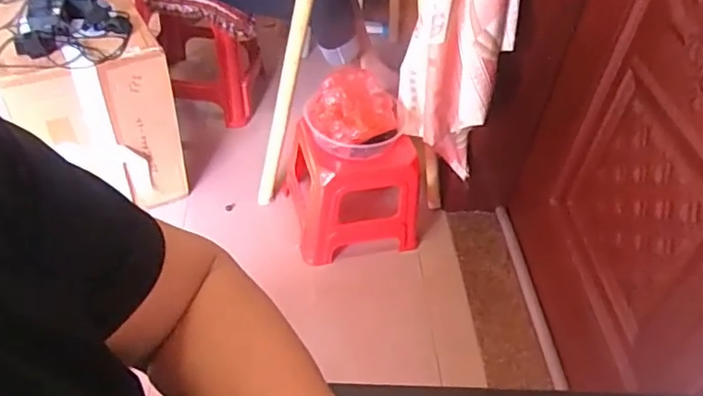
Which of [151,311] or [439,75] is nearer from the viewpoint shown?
[151,311]

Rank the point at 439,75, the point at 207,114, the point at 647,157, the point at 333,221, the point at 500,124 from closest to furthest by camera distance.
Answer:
the point at 647,157, the point at 439,75, the point at 333,221, the point at 500,124, the point at 207,114

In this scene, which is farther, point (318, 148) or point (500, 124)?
point (500, 124)

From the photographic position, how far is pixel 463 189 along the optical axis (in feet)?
5.387

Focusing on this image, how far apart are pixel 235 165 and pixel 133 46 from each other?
495mm

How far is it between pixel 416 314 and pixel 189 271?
45.57 inches

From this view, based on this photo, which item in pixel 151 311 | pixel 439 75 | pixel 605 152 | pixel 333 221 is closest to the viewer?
pixel 151 311

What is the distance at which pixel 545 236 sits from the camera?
5.019 ft

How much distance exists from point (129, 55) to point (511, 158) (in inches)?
39.47

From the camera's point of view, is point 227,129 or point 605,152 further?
point 227,129

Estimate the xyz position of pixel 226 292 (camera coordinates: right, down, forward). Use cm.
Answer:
(-8.0, 6.0, 36.6)

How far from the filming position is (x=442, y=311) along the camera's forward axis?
1444mm

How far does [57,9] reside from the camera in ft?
4.098

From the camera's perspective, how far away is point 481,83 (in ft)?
3.933

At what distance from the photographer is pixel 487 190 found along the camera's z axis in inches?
63.90

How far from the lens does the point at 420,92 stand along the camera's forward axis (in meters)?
1.381

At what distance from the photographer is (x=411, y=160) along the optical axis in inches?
53.65

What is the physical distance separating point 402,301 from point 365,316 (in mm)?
103

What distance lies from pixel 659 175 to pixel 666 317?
0.237 metres

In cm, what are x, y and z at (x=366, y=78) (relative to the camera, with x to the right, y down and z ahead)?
(3.6, -27.9, 134.4)

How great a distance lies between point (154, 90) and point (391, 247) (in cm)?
68.0

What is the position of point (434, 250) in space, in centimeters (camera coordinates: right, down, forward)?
(21.6, 13.7, 150.6)

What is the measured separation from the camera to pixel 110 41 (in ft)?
4.076
